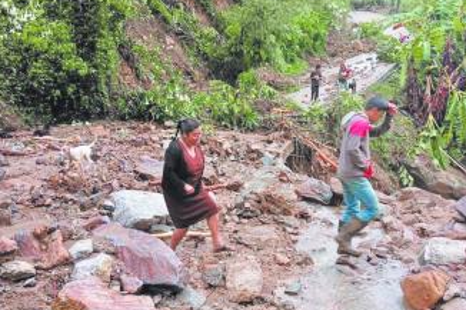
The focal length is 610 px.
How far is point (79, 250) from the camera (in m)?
5.539
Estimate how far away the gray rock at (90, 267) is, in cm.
517.2
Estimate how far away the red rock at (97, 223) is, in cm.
637.1
